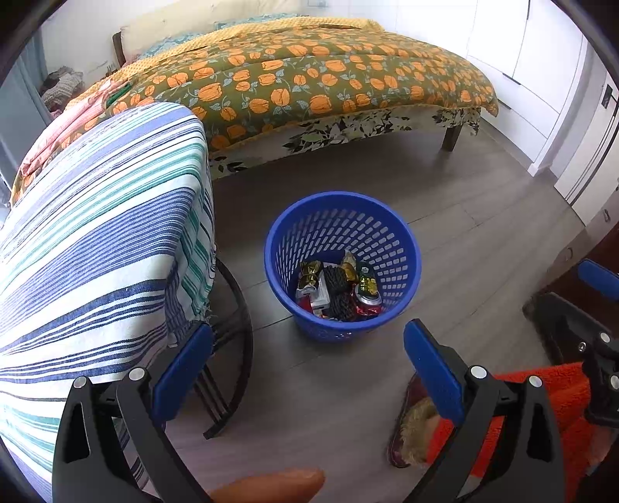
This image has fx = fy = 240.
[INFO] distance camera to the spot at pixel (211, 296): 58.2 centimetres
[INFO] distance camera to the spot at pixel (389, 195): 76.1 centimetres
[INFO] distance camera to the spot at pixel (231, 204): 74.4 centimetres
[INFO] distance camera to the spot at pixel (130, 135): 21.6 centimetres
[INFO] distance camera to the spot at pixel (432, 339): 8.7 centimetres
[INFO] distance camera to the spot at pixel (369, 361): 50.8 centimetres
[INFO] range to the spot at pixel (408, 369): 49.2 centimetres
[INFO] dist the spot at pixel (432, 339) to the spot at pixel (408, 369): 50.5 centimetres
